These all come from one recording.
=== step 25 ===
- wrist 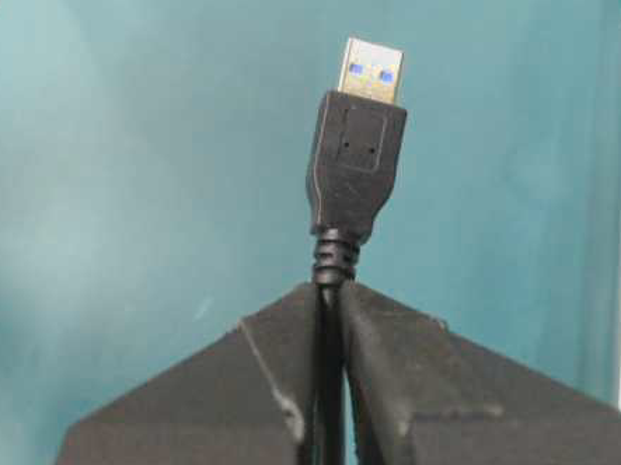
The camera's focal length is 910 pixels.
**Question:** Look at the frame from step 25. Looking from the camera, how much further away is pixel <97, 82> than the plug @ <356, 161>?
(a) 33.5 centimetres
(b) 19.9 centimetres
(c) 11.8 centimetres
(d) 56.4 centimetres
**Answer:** c

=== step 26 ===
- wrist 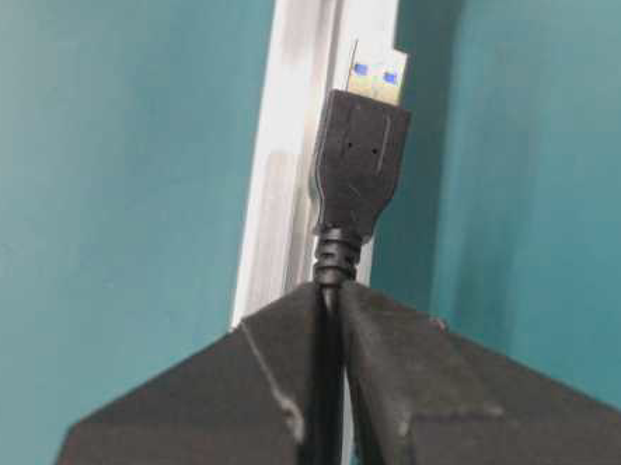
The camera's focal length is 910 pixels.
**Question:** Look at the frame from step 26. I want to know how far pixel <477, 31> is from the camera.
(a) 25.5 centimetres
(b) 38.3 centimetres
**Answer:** a

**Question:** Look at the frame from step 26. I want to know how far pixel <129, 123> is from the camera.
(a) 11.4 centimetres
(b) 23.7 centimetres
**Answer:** b

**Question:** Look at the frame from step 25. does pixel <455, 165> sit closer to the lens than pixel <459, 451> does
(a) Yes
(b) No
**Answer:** b

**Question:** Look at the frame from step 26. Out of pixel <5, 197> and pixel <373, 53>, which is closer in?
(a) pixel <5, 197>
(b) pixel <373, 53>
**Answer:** b

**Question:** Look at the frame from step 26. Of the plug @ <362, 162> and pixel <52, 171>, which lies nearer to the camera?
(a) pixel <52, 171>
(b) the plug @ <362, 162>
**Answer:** b

